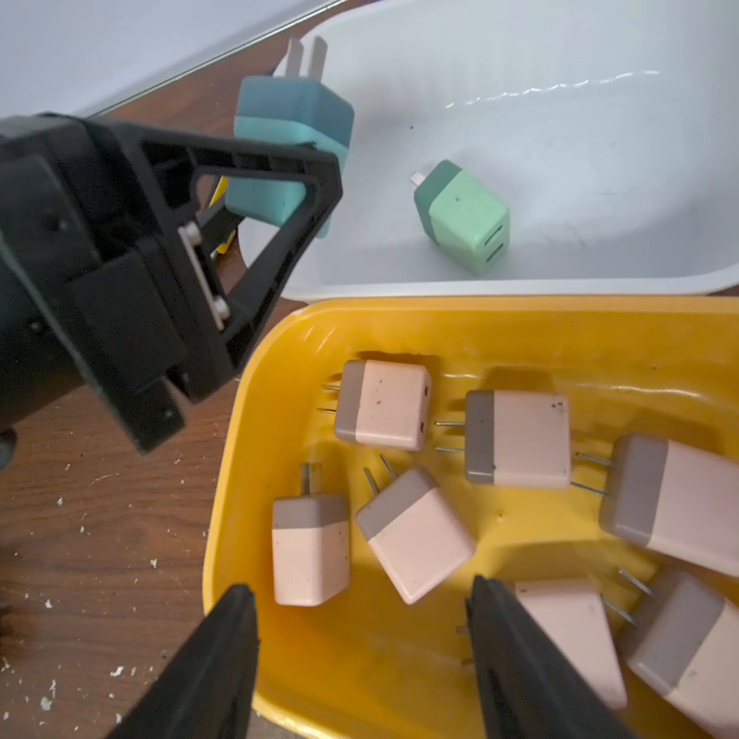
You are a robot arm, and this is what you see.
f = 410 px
Given the gripper's current pointing direction, how far ahead of the fingertips is the yellow box at 539,313?

Projected onto the approach axis, the distance from the fingertips to the yellow box at 539,313 comes to 3.6 inches.

Gripper-to-yellow box at 539,313 alignment offset, please.

The alignment correction needed for the yellow box at 539,313 in the gripper frame is 2.9 inches to the right and 1.4 inches up.

